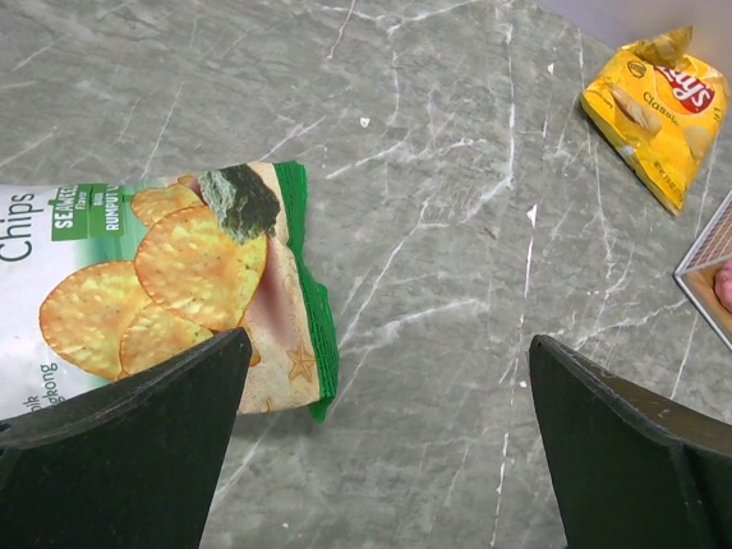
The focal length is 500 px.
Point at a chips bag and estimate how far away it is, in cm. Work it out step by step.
Location: (657, 101)
Edges: (619, 49), (706, 151)
Span in the image = sqrt((706 - 619)**2 + (151 - 49)**2) = 134 px
Real span ~ 15.7 cm
Distance from the camera = focal length * real span / span in the image = 500 * 15.7 / 134 = 58.6 cm
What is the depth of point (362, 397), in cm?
35.4
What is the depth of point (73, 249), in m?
0.231
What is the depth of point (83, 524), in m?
0.075
